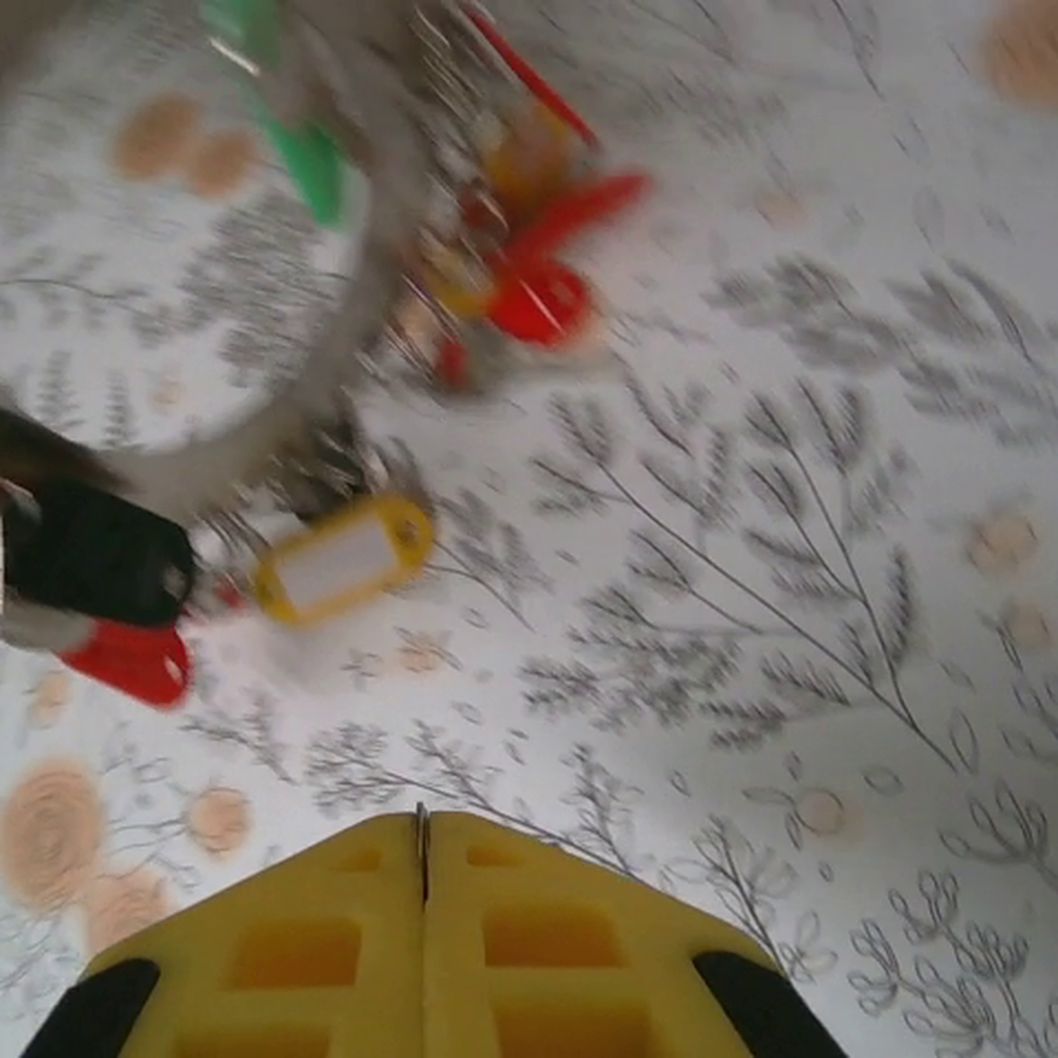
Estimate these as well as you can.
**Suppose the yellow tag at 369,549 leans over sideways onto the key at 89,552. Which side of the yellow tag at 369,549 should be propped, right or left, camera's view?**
Left.

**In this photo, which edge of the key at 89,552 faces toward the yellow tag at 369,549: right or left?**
Right.

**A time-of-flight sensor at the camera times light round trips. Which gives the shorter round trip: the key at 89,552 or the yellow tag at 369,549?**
The key.

